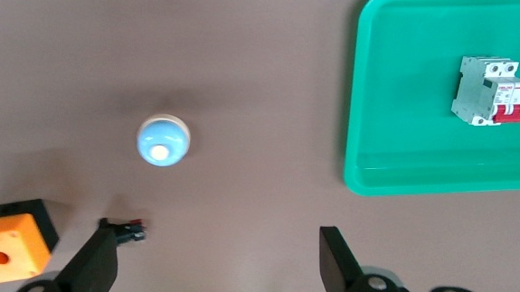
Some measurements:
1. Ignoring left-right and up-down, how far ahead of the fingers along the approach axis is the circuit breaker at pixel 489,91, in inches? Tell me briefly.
Around 8.7 inches to go.
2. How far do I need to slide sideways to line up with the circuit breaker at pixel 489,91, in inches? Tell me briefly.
It's 11.3 inches right.
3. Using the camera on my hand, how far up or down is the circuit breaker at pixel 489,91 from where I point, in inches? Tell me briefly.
Approximately 2.0 inches up.
